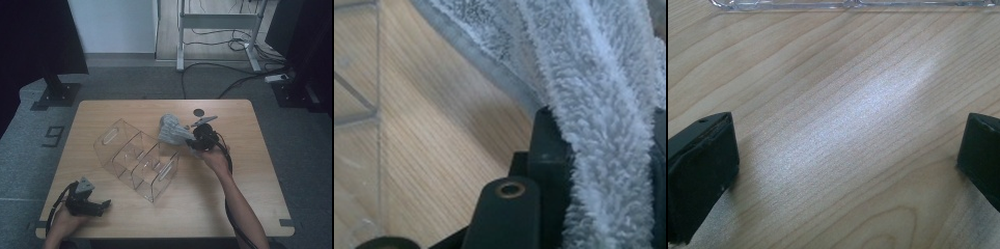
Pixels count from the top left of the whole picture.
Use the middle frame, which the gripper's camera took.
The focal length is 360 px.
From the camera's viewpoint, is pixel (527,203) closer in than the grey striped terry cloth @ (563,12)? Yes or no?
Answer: Yes
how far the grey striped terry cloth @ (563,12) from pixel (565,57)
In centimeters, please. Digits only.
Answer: 1.2
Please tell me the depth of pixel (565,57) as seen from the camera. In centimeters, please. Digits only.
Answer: 8.8
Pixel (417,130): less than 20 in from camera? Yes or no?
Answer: Yes
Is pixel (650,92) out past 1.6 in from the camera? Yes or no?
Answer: Yes
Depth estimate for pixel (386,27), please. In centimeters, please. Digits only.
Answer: 23.3
